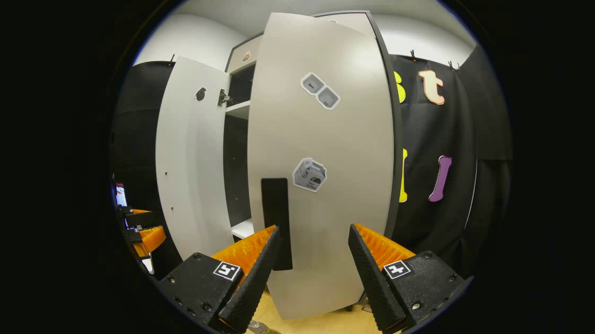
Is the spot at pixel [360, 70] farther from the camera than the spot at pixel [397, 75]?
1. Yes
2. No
2
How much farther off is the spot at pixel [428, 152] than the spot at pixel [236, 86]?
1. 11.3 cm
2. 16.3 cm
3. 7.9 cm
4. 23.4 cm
2
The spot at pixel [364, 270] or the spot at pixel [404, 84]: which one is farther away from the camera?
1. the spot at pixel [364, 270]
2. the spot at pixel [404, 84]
2
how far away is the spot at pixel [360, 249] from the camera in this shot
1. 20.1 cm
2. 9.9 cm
2
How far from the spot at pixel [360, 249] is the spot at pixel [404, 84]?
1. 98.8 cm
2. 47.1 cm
1
